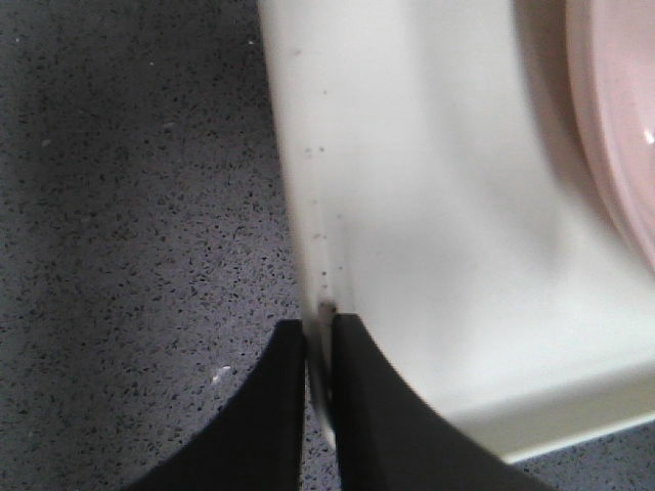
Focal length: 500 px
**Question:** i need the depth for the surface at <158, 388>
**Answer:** 23.8 centimetres

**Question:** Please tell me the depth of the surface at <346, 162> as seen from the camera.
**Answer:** 14.5 centimetres

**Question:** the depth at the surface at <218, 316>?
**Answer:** 24.5 centimetres

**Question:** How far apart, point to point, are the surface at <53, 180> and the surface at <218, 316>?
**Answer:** 9.9 centimetres

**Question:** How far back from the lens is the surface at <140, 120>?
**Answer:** 24.7 centimetres

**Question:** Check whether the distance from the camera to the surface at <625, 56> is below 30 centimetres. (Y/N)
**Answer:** Y

